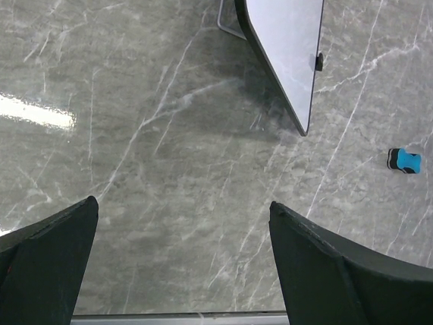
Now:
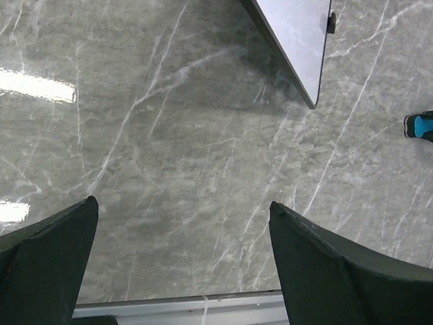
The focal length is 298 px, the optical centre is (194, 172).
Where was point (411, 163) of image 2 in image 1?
[396, 192]
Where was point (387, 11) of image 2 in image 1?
[367, 55]
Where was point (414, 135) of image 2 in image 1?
[396, 166]
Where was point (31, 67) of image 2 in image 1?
[52, 87]
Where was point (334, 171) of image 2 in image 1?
[324, 196]
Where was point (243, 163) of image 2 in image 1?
[239, 184]
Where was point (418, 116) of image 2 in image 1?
[401, 149]
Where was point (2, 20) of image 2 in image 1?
[30, 46]
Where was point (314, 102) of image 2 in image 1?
[305, 130]
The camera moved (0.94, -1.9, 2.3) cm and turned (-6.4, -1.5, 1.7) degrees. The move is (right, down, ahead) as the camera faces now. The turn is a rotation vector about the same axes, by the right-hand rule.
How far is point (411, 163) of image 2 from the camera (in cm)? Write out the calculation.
In image 1: (396, 192)
Lens distortion: small
Corrected for the turn = (396, 192) rotated by (6.4, 1.5, -1.7) degrees = (408, 153)
Parallax in y = 153 - 163 = -10 px
Pixels from centre = 153 - 172 = -19 px
Depth = (focal length * move down - pixels from centre * move ahead) / parallax = (298 * (-1.9) - (-19) * 2.3) / (-10) = (-566.2 - (-43.7)) / (-10) = -522.5 / (-10) = 52.2 cm
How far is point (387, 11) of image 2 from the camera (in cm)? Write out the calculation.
In image 1: (367, 55)
Lens distortion: small
Corrected for the turn = (367, 55) rotated by (6.4, 1.5, -1.7) degrees = (383, 7)
Parallax in x = 383 - 387 = -4 px, too small to triangulate
Depth ≈ 46.2 cm
